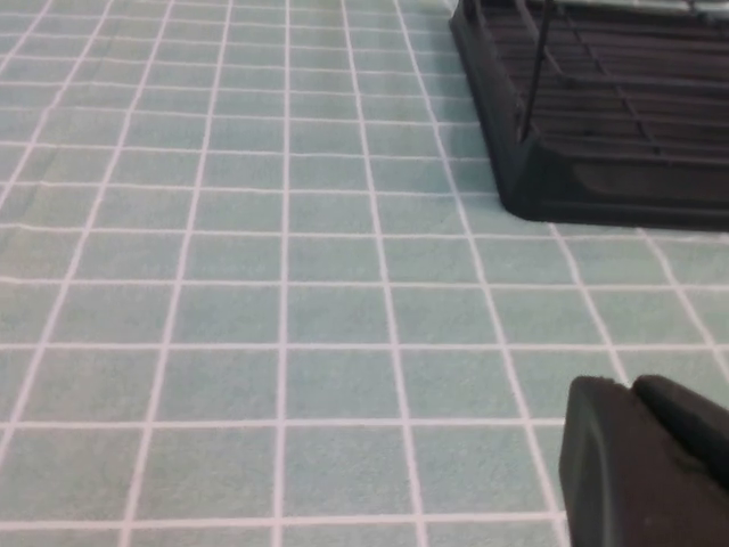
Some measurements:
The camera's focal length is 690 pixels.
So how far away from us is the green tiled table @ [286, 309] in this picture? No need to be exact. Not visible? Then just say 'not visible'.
about 0.38 meters

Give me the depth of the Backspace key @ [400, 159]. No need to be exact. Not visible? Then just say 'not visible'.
not visible

